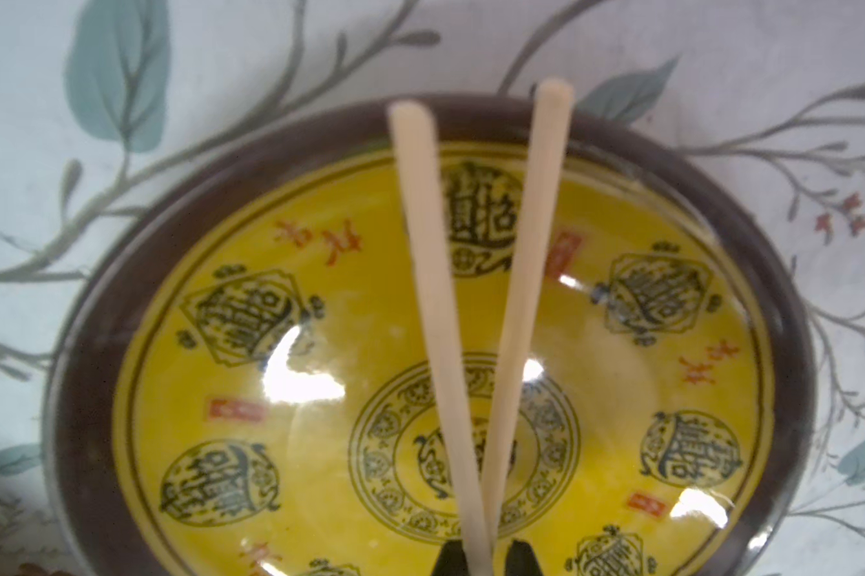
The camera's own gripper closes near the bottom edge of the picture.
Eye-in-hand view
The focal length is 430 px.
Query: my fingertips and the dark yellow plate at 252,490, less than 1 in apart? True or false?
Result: false
